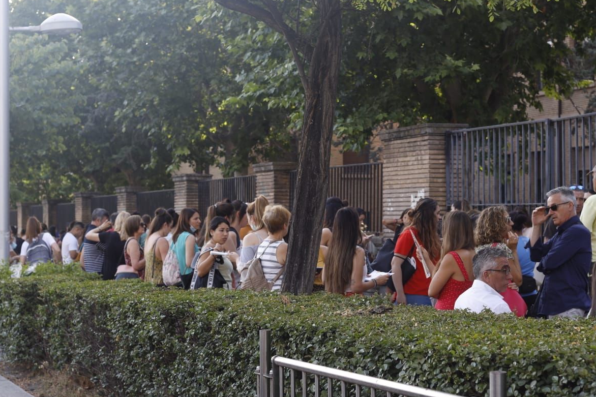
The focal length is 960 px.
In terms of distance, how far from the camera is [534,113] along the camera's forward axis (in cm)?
3054

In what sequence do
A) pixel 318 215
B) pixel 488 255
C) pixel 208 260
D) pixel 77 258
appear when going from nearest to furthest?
pixel 488 255, pixel 318 215, pixel 208 260, pixel 77 258

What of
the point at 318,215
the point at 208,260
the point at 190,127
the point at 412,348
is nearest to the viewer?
the point at 412,348

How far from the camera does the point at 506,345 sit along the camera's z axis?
3.71 meters

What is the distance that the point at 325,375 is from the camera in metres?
4.15

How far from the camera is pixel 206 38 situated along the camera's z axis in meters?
26.7

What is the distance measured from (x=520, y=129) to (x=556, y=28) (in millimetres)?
5363

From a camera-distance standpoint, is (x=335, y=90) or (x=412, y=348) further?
(x=335, y=90)

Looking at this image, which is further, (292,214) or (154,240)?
(154,240)

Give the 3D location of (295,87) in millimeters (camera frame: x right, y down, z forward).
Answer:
(-55, -2222, 19104)

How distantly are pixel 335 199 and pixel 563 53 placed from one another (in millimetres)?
11726

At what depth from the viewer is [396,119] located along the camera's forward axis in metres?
18.6

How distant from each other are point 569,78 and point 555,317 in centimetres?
1746

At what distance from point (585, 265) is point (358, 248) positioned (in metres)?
1.96

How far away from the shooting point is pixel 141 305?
7317 millimetres

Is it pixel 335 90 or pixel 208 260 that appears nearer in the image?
pixel 335 90

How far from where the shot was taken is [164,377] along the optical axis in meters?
6.94

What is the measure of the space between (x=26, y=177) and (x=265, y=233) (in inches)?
740

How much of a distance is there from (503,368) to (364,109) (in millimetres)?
15353

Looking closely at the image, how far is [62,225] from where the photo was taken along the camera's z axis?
3600 centimetres

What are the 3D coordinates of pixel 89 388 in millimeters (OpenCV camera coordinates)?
(-2015, 1837, 9376)

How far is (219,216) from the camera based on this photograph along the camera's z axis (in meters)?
11.0

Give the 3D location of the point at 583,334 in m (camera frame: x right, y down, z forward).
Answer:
(1.19, 0.57, 3.95)
